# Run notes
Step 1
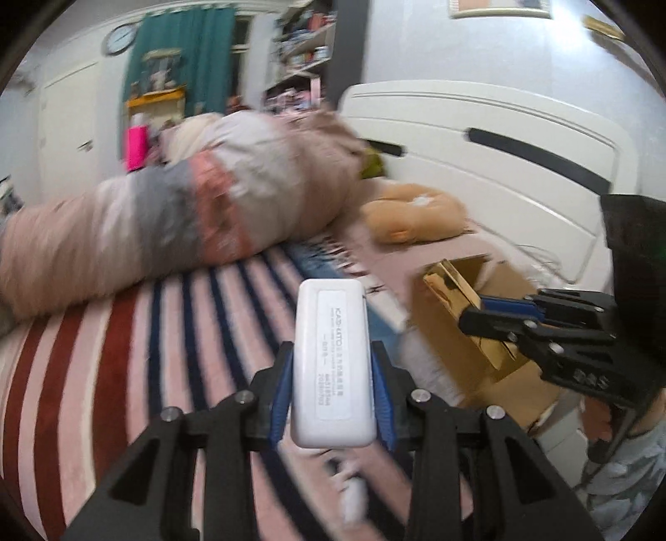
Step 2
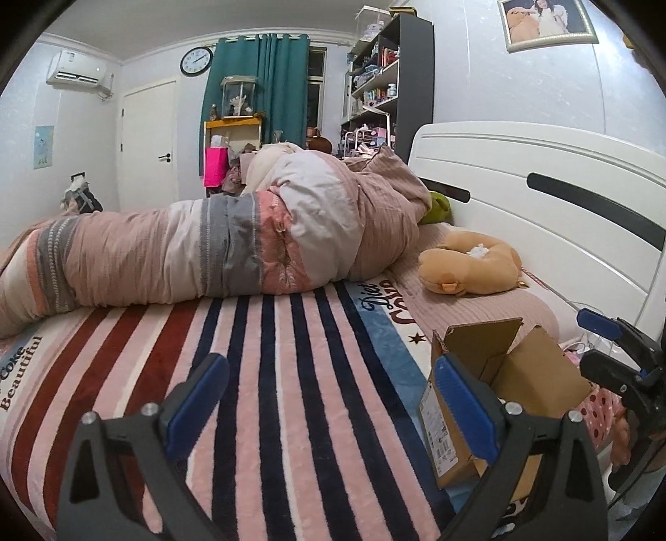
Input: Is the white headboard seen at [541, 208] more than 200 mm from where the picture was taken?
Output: Yes.
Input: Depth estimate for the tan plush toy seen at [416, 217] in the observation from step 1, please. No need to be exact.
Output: Approximately 556 mm.
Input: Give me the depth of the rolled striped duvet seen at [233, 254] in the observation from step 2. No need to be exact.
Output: Approximately 566 mm.
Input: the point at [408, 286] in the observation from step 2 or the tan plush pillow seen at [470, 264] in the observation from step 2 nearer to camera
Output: The tan plush pillow seen at [470, 264] in the observation from step 2.
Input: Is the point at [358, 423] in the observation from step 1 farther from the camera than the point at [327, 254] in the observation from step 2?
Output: No.
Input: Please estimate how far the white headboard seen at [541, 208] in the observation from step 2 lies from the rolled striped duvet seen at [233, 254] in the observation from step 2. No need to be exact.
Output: Approximately 899 mm.
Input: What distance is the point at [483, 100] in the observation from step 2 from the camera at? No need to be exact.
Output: Approximately 840 mm.
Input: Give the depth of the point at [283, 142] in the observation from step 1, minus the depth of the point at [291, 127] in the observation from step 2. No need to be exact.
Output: -1900 mm.
